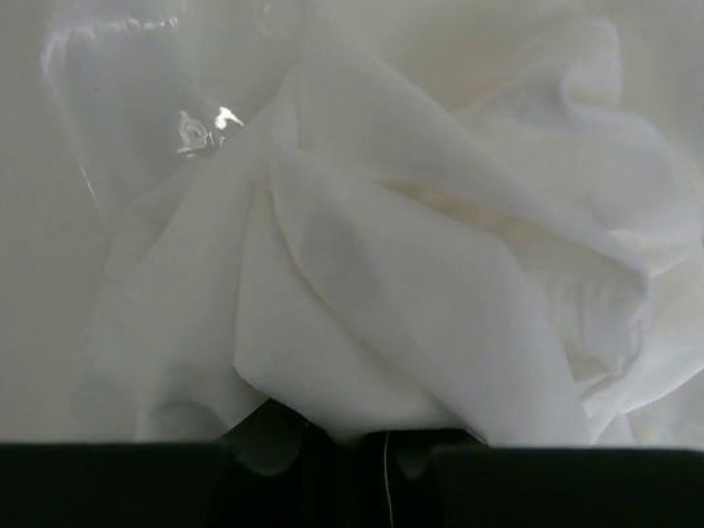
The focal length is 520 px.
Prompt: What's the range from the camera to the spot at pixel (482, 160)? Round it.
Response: 9 cm

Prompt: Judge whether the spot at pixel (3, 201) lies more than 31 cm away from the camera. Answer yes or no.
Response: no

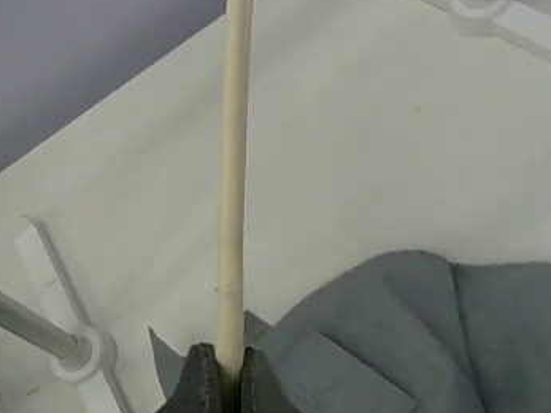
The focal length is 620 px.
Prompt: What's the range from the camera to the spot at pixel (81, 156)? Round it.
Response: 71 cm

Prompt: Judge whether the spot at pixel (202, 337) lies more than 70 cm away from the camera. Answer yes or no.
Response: no

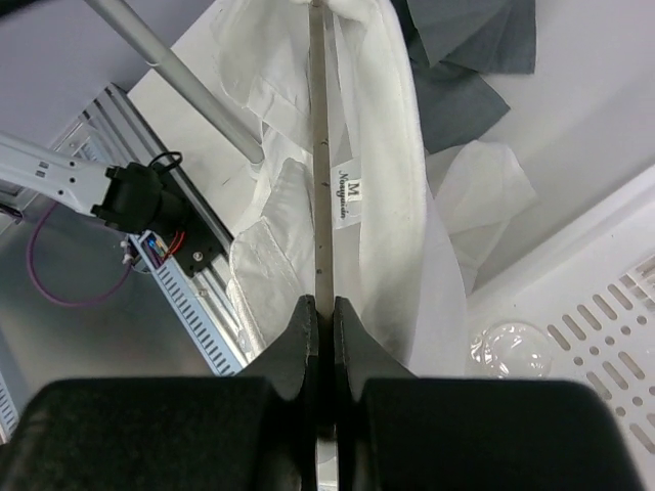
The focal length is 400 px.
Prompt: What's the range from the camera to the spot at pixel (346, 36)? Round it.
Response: 18 cm

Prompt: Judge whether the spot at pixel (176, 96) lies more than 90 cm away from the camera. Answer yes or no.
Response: no

